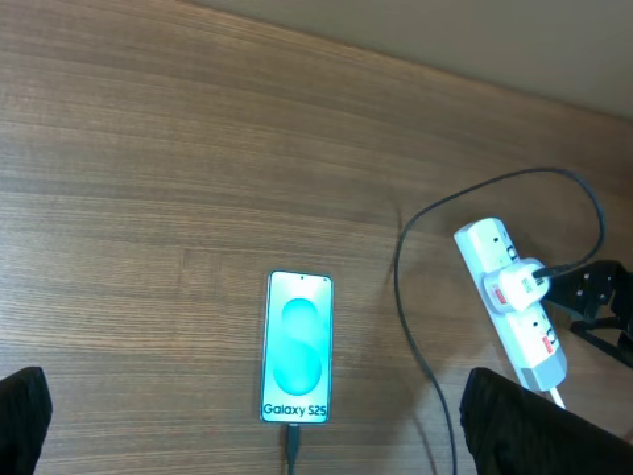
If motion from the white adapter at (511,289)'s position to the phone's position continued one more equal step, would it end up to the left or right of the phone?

left

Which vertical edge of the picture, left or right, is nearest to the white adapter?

right

